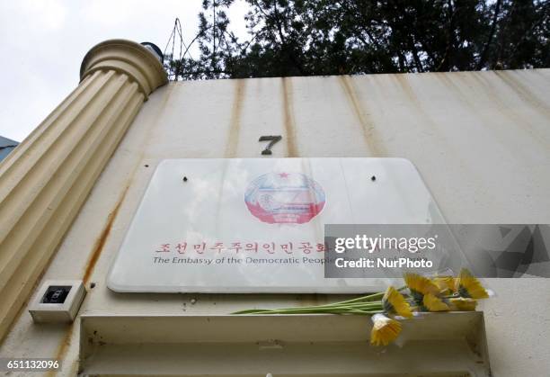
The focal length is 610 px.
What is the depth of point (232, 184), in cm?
158.7
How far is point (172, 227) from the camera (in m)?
1.44
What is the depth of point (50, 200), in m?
1.47
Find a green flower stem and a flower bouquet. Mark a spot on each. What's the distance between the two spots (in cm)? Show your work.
Green flower stem: at (332, 308), depth ≈ 118.9 cm
Flower bouquet: at (400, 302), depth ≈ 112.4 cm
Difference across the image ≈ 12.2 cm
Depth difference = 118.9 - 112.4 = 6.5 cm
Distance = √(difference across the image² + depth difference²) = √(12.2² + 6.5²) = 13.8 cm
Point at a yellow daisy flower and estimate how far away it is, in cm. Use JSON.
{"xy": [470, 286], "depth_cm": 115.2}
